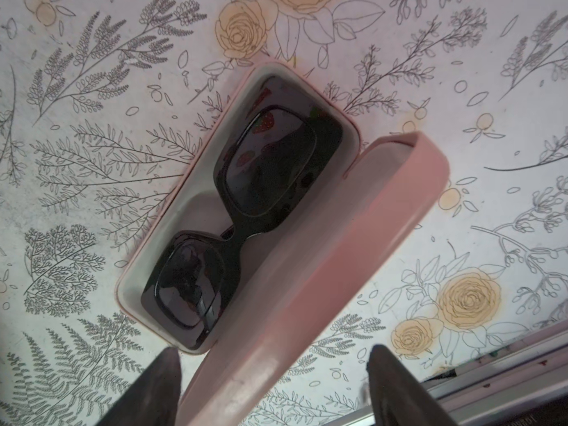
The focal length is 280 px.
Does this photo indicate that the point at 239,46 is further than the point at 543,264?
No

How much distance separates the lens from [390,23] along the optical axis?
0.156 m

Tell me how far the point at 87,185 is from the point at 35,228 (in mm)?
41

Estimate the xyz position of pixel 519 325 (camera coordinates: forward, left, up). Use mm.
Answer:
(203, -166, -74)

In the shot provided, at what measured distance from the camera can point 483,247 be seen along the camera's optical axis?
7.32 inches

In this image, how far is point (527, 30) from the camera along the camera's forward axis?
156mm

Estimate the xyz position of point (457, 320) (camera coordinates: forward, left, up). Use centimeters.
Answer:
(20.1, -12.2, -7.1)

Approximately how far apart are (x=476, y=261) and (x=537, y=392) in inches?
3.85

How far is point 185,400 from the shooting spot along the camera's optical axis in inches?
4.73

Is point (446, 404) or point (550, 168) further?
point (446, 404)

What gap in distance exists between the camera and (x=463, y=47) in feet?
0.518

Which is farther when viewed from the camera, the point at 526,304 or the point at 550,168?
the point at 526,304

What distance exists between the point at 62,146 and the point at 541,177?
292 mm

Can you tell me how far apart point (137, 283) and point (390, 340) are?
0.181 metres

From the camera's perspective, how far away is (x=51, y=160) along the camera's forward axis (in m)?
0.160

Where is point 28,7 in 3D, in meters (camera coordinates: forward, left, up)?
(0.147, 0.143, 0.107)

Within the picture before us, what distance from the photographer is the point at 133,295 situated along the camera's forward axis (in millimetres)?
178

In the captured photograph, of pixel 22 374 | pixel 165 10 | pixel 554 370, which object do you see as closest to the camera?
pixel 165 10

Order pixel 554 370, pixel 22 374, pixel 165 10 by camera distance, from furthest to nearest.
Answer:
pixel 554 370 → pixel 22 374 → pixel 165 10

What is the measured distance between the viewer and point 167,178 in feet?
0.558

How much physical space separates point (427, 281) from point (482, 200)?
0.194 ft

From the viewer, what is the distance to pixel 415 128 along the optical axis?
166 millimetres

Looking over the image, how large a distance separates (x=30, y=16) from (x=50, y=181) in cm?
8.6
